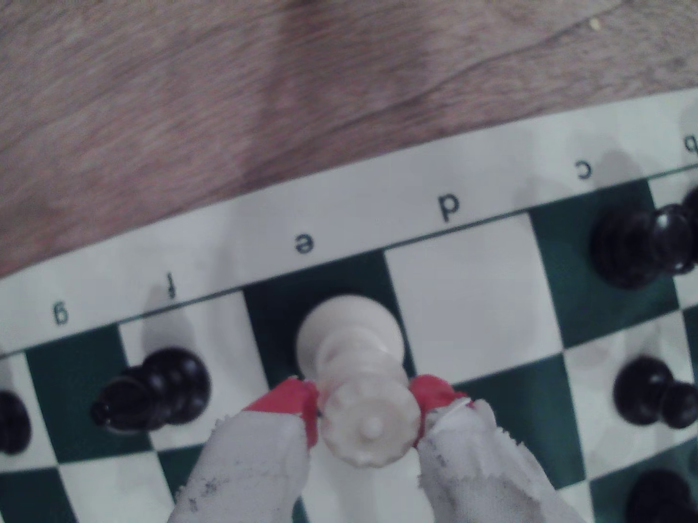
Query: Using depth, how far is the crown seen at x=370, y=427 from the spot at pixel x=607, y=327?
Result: 7.7 cm.
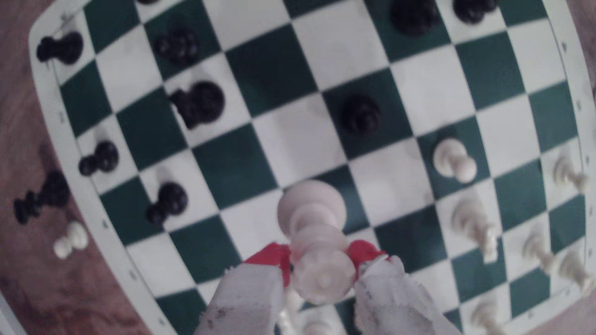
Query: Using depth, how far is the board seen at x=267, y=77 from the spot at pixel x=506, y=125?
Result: 13.4 cm.
